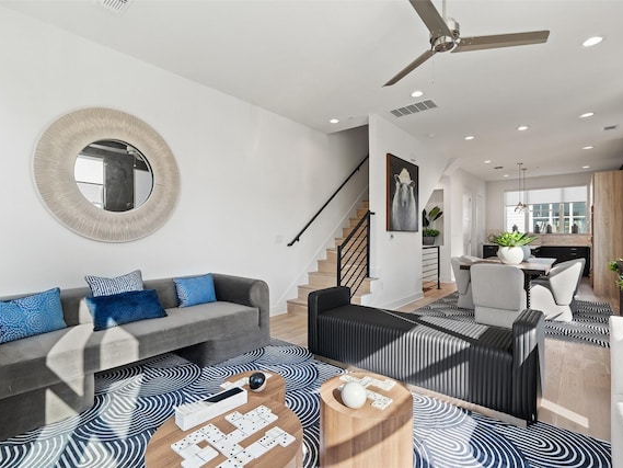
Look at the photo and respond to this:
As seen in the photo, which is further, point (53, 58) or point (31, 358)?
point (53, 58)

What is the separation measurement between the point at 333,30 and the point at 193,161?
83.9 inches

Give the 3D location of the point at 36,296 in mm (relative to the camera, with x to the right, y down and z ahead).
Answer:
(-2105, 479, 2491)

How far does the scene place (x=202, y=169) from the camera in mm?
4050

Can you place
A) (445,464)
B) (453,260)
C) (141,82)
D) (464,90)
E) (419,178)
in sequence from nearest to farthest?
(445,464)
(141,82)
(464,90)
(453,260)
(419,178)

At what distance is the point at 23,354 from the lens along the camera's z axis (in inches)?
80.3

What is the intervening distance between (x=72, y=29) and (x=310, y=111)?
288 centimetres

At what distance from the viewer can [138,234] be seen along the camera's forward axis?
3439mm

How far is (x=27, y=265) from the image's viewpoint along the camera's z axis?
2745mm

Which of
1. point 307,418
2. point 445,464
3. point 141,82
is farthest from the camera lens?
point 141,82

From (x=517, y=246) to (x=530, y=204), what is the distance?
7.46 m

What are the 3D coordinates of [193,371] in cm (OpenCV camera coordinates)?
(-106, 123, 294)

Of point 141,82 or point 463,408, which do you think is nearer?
point 463,408

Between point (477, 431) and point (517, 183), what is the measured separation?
11008mm

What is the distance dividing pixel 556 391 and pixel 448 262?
6222mm

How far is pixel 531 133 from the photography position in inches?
234

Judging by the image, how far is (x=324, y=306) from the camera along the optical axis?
319cm

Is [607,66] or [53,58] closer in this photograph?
[53,58]

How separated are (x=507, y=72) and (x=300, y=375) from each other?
383cm

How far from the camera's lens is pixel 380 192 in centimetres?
522

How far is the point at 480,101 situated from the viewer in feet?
14.6

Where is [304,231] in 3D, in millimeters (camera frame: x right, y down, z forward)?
(-114, -35, 5565)

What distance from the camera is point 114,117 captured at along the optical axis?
325 cm
